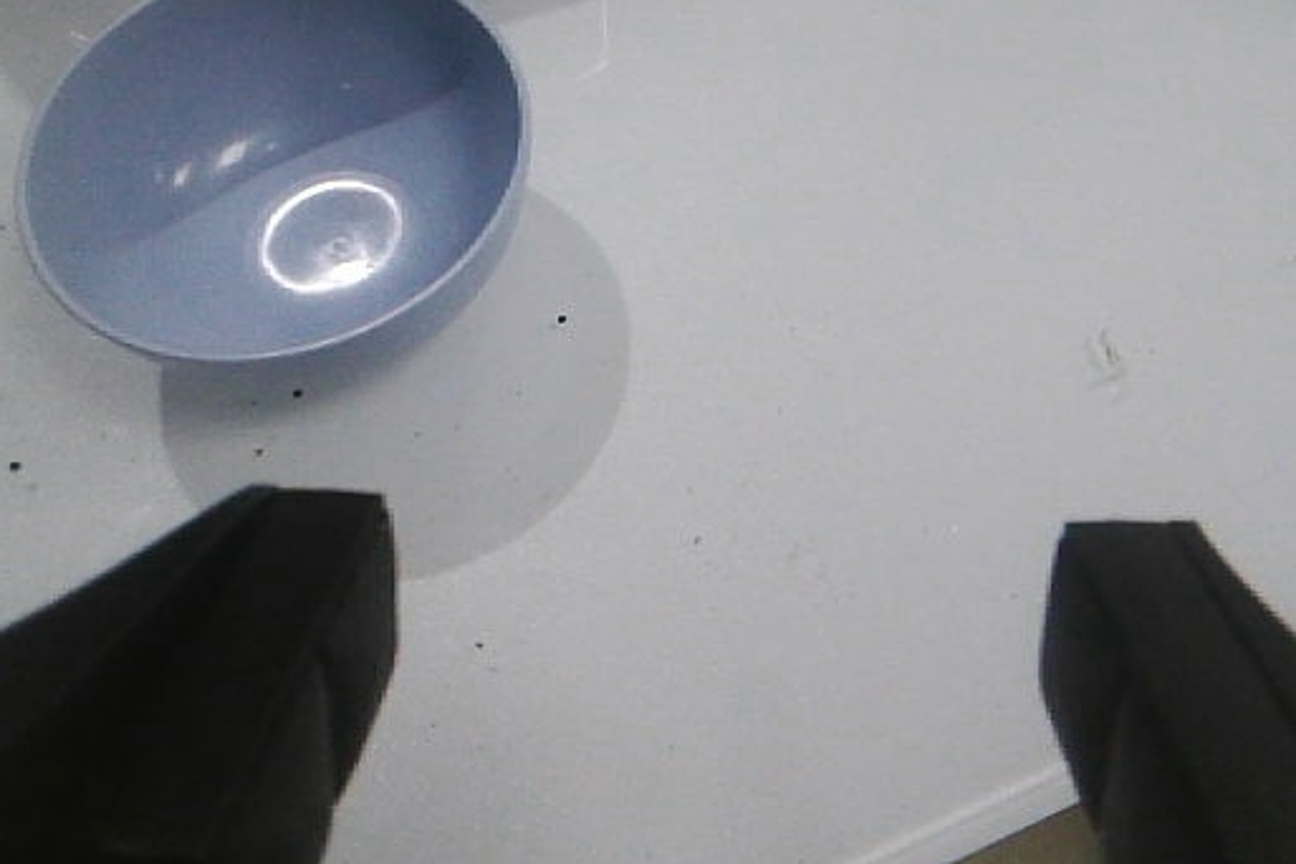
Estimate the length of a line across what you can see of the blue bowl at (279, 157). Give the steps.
True size ~ 13.3 cm
Edge pixels: (25, 241), (517, 78)
Size in pixels = sqrt((517 - 25)**2 + (241 - 78)**2) = 518 px
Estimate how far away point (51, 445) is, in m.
0.35
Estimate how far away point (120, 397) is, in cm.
36.2
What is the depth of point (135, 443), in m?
0.35
